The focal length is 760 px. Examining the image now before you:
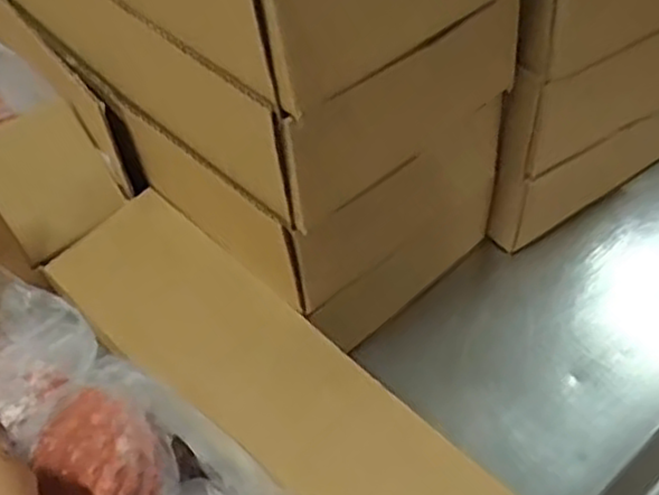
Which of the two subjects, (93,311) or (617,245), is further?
(617,245)

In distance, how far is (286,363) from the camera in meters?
0.539

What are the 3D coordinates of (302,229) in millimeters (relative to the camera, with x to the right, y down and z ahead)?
(-17, -12, 490)

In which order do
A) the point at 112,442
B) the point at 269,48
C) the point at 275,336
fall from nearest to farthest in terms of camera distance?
the point at 269,48 → the point at 112,442 → the point at 275,336

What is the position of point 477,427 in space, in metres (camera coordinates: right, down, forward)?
(0.115, 0.140, 0.594)

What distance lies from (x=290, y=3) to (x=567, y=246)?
0.435 metres

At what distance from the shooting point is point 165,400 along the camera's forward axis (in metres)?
0.515

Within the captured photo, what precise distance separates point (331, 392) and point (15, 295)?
0.260 metres

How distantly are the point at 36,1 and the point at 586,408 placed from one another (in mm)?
549

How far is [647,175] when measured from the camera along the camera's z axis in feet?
2.519

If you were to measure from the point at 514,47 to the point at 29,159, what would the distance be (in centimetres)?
37.9

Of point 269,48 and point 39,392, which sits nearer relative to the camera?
point 269,48

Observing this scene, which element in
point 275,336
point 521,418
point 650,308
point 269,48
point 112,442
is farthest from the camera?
point 650,308

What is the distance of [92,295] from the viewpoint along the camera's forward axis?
0.575 metres

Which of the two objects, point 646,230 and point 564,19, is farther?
point 646,230

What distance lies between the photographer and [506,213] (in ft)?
2.208

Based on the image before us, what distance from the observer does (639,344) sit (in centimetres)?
67.7

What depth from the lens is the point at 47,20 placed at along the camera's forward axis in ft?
2.027

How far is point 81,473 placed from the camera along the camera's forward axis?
1.634ft

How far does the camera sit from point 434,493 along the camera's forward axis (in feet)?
1.556

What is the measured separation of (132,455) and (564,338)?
37.7cm

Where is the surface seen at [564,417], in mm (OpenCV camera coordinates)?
(187, 135, 610)

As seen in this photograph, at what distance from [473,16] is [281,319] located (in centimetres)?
24.4
